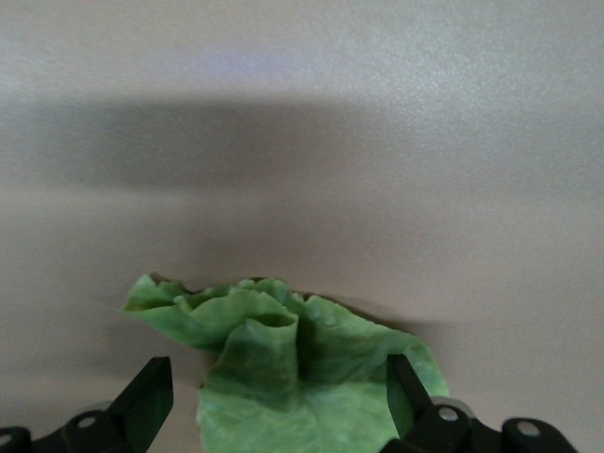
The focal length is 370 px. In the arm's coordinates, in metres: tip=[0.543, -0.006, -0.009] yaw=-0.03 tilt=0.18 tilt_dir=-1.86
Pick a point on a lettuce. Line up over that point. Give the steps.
Lettuce: pixel (293, 378)
Where the gripper would land: (280, 360)
Gap right in the picture ≈ 0.007 m
Gap up in the picture ≈ 0.004 m
Picture right, in the arm's axes = (cos(yaw), sin(yaw)) = (cos(-0.03), sin(-0.03)) = (1.000, -0.030)
Picture up, in the arm's axes = (-sin(yaw), cos(yaw)) = (0.030, 1.000)
Move = gap right × picture right + gap up × picture up = 0.007 × (1.000, -0.030) + 0.004 × (0.030, 1.000) = (0.007, 0.004) m
Target = tip + move = (0.543, -0.006) + (0.007, 0.004) = (0.550, -0.002) m
Length of the move = √(0.007² + 0.004²) = 0.008 m
Already lined up (within 0.02 m)? 0.008 < 0.02, so yes
